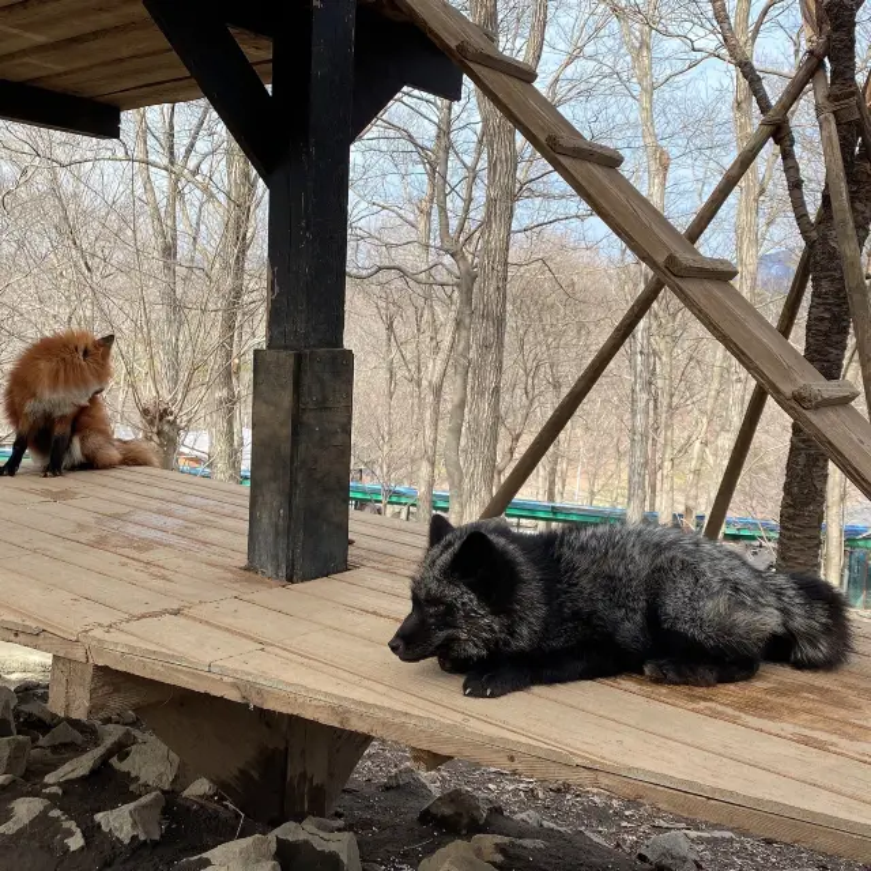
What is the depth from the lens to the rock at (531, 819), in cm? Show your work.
Edge pixels: (517, 814), (543, 825)
Actual size across the line of sight ≈ 13.9 cm
Size in the image = √((543 - 517)² + (825 - 814)²) = 28 px
Focal length ≈ 880 px
Depth = focal length × actual size / size in the image = 880 × 13.9 / 28 = 436.9 cm
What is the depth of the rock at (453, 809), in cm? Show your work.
Edge pixels: (419, 812), (488, 811)
Actual size across the line of sight ≈ 32.0 cm
Size in the image = √((488 - 419)² + (812 - 811)²) = 69 px
Depth = focal length × actual size / size in the image = 880 × 32.0 / 69 = 408.1 cm
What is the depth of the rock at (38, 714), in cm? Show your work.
Edge pixels: (15, 711), (60, 719)
Actual size across the line of sight ≈ 25.3 cm
Size in the image = √((60 - 15)² + (719 - 711)²) = 46 px
Depth = focal length × actual size / size in the image = 880 × 25.3 / 46 = 484.0 cm
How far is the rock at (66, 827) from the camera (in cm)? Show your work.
Edge pixels: (56, 808), (77, 851)
Actual size across the line of sight ≈ 17.9 cm
Size in the image = √((77 - 56)² + (851 - 808)²) = 48 px
Depth = focal length × actual size / size in the image = 880 × 17.9 / 48 = 328.2 cm
